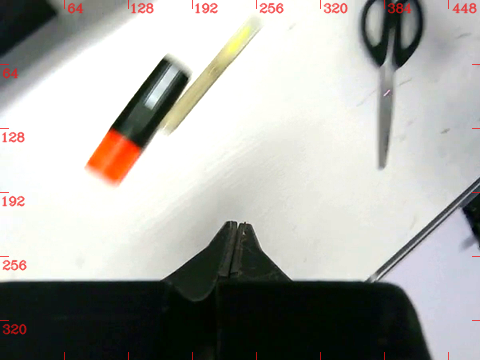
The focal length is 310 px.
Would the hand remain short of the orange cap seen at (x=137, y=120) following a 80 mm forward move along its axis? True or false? True
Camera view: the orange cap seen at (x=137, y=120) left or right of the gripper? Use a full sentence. In the photo, the orange cap seen at (x=137, y=120) is found to the left of the gripper.
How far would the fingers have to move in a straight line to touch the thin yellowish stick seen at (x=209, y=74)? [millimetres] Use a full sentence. From the end effector fingertips to the thin yellowish stick seen at (x=209, y=74) it is 151 mm.
